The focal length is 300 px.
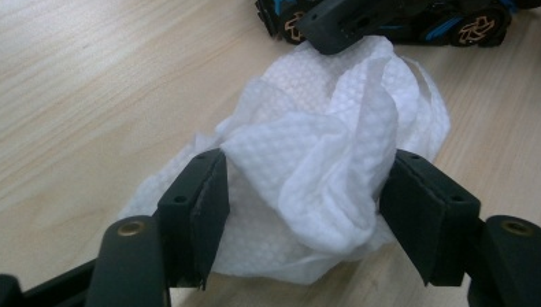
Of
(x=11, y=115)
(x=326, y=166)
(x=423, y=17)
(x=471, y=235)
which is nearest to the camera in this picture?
(x=471, y=235)

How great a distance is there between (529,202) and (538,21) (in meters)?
0.13

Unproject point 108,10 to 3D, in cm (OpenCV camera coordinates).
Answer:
(-8.5, -7.6, 15.7)

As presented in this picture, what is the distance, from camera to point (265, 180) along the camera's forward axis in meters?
0.09

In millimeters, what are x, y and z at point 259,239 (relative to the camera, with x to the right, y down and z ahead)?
(-3, 25, 86)

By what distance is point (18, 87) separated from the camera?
5.09 inches

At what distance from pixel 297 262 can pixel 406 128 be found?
0.06 m

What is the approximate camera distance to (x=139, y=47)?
145 mm

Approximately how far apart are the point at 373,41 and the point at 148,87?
100 mm

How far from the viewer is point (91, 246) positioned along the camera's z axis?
99 millimetres

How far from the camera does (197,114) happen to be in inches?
5.03

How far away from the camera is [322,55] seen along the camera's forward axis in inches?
5.17

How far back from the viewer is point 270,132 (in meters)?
0.09

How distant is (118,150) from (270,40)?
9.0cm

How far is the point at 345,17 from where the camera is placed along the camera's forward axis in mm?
124

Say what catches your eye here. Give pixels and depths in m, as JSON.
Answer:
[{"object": "wipe", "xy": [329, 166], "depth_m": 0.086}]

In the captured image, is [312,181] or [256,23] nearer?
[312,181]

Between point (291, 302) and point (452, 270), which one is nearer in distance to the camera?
point (452, 270)
